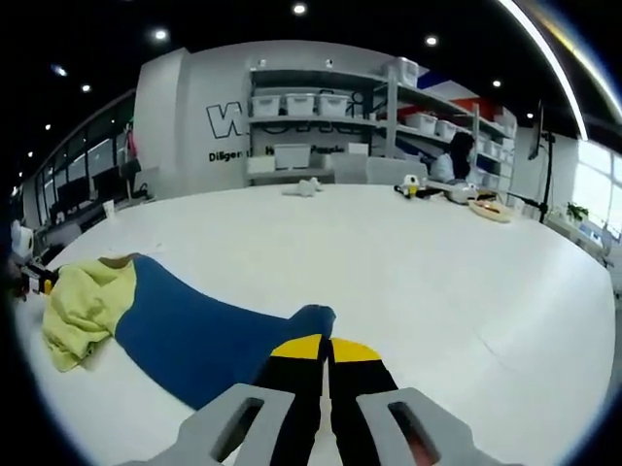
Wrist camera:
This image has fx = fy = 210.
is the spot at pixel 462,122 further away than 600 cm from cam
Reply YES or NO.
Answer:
NO
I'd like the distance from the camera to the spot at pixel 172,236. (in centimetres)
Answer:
approx. 40.6 cm
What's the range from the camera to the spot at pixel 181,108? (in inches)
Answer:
approx. 66.0 in
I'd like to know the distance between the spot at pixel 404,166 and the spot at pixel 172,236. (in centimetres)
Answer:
approx. 115.3 cm
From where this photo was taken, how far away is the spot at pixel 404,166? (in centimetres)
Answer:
approx. 106.5 cm
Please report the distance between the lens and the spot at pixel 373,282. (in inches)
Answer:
approx. 10.9 in
